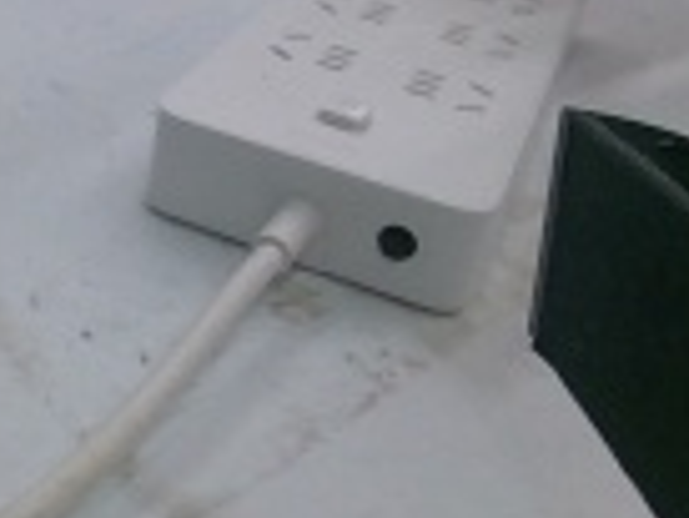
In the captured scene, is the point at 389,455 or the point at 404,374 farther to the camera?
the point at 404,374

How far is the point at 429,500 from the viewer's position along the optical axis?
22.2cm

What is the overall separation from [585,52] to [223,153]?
20.8cm

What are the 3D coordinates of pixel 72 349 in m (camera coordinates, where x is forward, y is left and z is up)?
(0.233, 0.059, -0.020)

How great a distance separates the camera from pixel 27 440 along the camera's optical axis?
0.210 m

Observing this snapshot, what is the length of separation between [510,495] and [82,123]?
0.530 feet

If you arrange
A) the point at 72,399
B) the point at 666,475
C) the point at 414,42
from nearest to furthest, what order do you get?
1. the point at 666,475
2. the point at 72,399
3. the point at 414,42

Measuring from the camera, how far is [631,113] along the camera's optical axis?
1.278ft

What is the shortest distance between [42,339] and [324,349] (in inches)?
2.48

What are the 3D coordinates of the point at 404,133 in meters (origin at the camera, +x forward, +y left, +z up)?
(0.281, -0.014, 0.032)

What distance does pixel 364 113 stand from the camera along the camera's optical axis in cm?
28.0

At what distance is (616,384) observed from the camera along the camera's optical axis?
0.105 m

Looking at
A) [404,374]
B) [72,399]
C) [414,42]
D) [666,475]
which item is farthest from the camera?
[414,42]

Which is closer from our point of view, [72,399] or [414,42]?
[72,399]

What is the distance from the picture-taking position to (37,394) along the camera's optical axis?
0.220 meters

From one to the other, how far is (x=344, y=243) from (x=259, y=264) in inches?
1.08

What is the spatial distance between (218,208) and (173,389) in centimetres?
6.8

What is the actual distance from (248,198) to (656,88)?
20.1 cm

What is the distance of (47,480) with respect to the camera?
0.636 feet

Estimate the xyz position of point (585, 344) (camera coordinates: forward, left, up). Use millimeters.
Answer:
(111, -22, -8)

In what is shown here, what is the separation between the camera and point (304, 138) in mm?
267

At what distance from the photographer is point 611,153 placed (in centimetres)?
10.4
